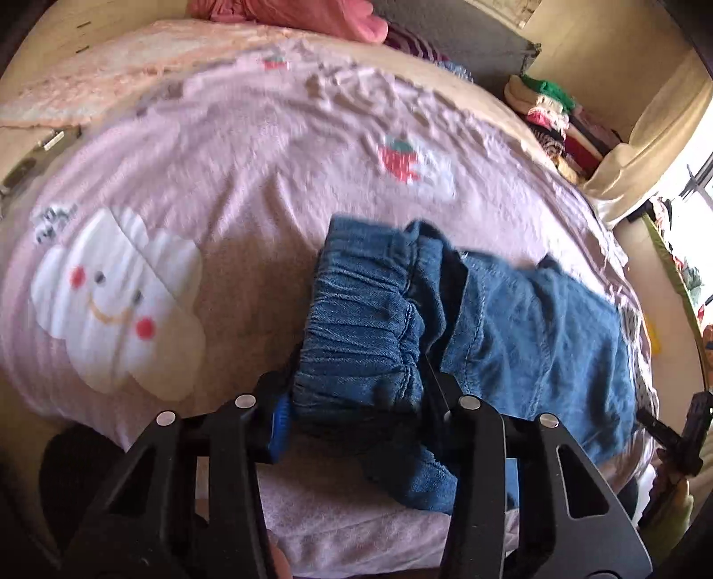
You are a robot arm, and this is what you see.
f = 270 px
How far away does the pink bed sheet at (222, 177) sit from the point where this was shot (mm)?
166
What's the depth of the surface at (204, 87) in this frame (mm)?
209
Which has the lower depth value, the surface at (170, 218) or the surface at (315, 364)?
surface at (315, 364)
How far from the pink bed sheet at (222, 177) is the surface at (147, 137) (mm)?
100
